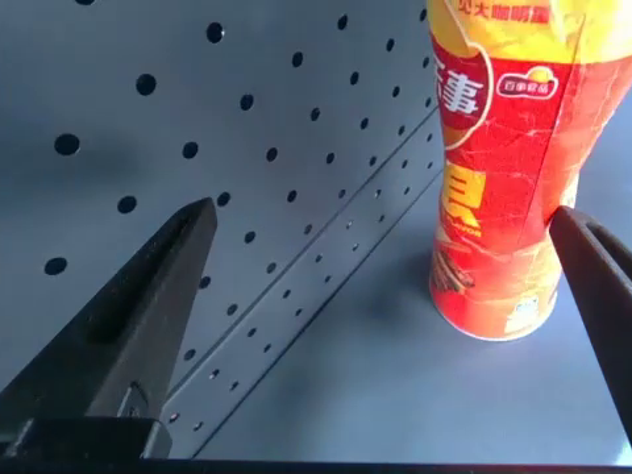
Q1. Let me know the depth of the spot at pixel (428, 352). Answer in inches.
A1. 8.4 in

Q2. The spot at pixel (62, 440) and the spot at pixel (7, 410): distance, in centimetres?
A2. 1.1 cm

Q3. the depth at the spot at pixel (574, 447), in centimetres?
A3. 17.9 cm

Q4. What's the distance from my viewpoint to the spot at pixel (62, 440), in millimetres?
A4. 63 mm

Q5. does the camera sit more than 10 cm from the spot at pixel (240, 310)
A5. yes

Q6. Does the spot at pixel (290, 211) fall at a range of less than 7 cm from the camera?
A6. no

